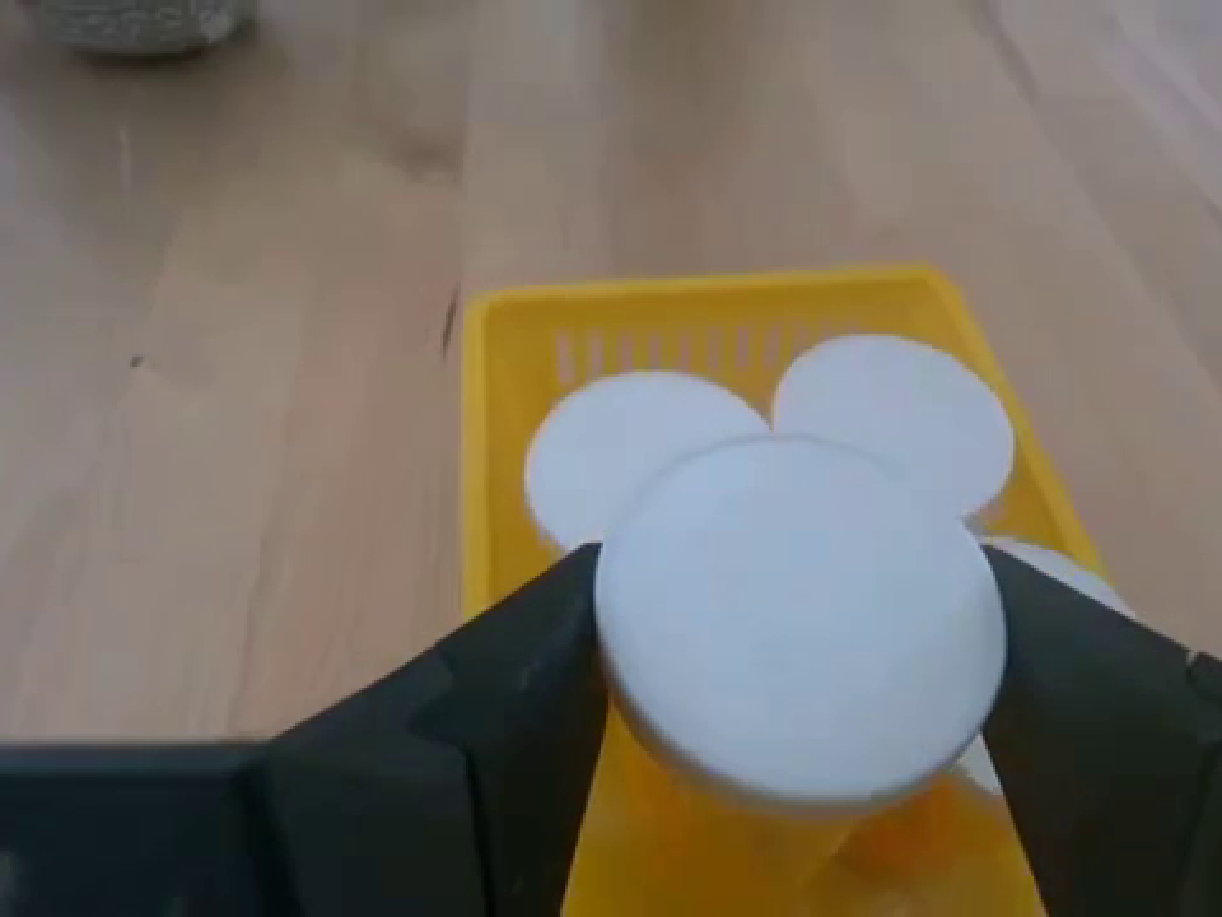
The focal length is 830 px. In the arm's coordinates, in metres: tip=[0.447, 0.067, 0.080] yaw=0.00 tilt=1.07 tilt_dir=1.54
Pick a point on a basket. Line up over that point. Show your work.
Basket: at (721, 329)
Spot straight below the gripper: (784, 595)
Gap right in the picture ≈ -0.005 m
Gap up in the picture ≈ 0.090 m
Picture right, in the arm's axes = (cos(yaw), sin(yaw)) = (cos(0.00), sin(0.00)) = (1.000, 0.000)
Picture up, in the arm's axes = (-sin(yaw), cos(yaw)) = (0.000, 1.000)
Move = gap right × picture right + gap up × picture up = -0.005 × (1.000, 0.000) + 0.090 × (0.000, 1.000) = (-0.005, 0.090) m
New position = tip + move = (0.447, 0.067) + (-0.005, 0.090) = (0.442, 0.157) m
Distance to move = √((-0.005)² + 0.090²) = 0.090 m
Already lined up (within 0.02 m)? 0.090 ≥ 0.02, so no
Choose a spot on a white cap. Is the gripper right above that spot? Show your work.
White cap: at (800, 602)
Spot straight below the gripper: (784, 595)
Gap right in the picture ≈ -0.002 m
Gap up in the picture ≈ -0.014 m
Picture right, in the arm's axes = (cos(yaw), sin(yaw)) = (cos(0.00), sin(0.00)) = (1.000, 0.000)
Picture up, in the arm's axes = (-sin(yaw), cos(yaw)) = (0.000, 1.000)
Move = gap right × picture right + gap up × picture up = -0.002 × (1.000, 0.000) + (-0.014) × (0.000, 1.000) = (-0.002, -0.014) m
New position = tip + move = (0.447, 0.067) + (-0.002, -0.014) = (0.445, 0.053) m
Distance to move = √((-0.002)² + (-0.014)²) = 0.014 m
Lined up (within 0.02 m)? 0.014 < 0.02, so yes
